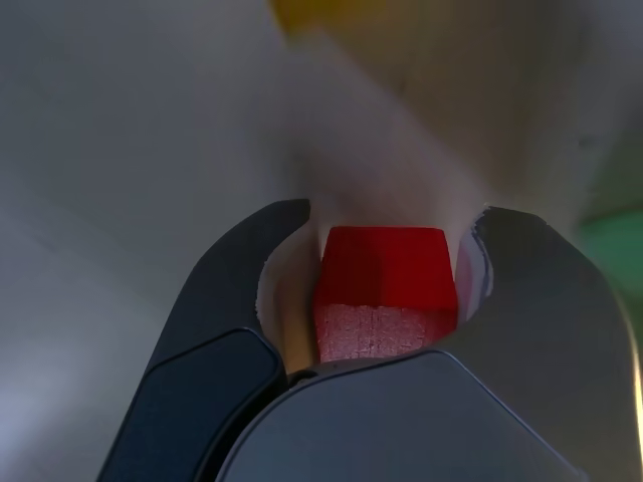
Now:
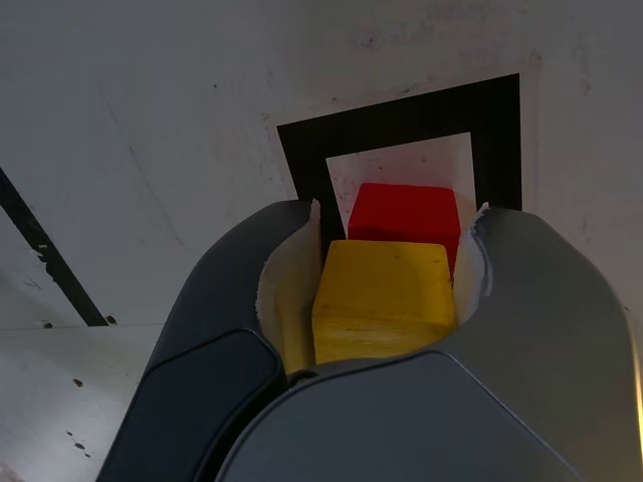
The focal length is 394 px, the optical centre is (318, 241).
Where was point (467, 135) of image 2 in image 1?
out of view
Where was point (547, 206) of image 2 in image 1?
out of view
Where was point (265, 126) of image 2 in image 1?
out of view
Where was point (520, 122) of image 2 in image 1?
out of view
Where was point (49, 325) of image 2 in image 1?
out of view
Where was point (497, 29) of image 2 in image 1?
out of view
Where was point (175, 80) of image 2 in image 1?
out of view
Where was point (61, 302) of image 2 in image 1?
out of view
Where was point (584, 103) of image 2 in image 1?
out of view
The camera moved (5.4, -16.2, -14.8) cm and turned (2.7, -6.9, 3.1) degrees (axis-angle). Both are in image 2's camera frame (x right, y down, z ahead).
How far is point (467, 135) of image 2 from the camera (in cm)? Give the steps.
Same point in image 1: out of view, so can't triangulate
Estimated depth ≈ 15.7 cm
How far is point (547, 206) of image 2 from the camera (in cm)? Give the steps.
Same point in image 1: out of view, so can't triangulate
Estimated depth ≈ 16.5 cm
